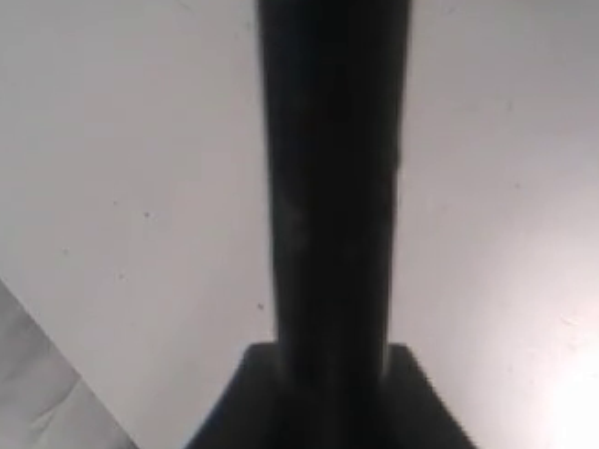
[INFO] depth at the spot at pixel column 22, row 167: 12.3 inches
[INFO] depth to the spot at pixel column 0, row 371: 25.1 inches
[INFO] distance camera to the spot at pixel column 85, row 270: 14.9 inches
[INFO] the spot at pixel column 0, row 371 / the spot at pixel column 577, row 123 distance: 22.3 inches
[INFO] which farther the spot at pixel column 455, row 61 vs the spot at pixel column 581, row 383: the spot at pixel column 581, row 383
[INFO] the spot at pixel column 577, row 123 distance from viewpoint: 5.6 inches
